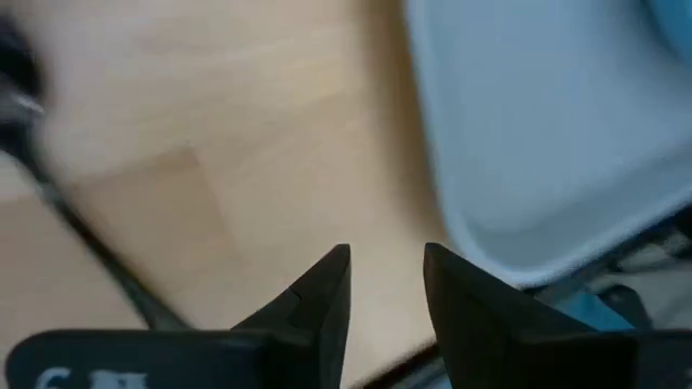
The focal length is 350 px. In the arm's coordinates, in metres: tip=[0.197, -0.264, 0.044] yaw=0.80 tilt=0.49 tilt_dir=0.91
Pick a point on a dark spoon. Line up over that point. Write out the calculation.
Dark spoon: at (20, 80)
Where the gripper would land: (309, 206)
Offset right in the picture ≈ -0.093 m
Offset up in the picture ≈ 0.054 m
Picture right, in the arm's axes = (cos(yaw), sin(yaw)) = (cos(0.80), sin(0.80)) = (0.697, 0.717)
Picture up, in the arm's axes = (-sin(yaw), cos(yaw)) = (-0.717, 0.697)
Move = offset right * picture right + offset up * picture up = -0.093 * (0.697, 0.717) + 0.054 * (-0.717, 0.697) = (-0.104, -0.029) m
Target = tip + move = (0.197, -0.264) + (-0.104, -0.029) = (0.093, -0.293) m
Length of the move = sqrt((-0.104)^2 + (-0.029)^2) = 0.108 m
Lined up to begin with (within 0.02 m)? 0.108 >= 0.02, so no
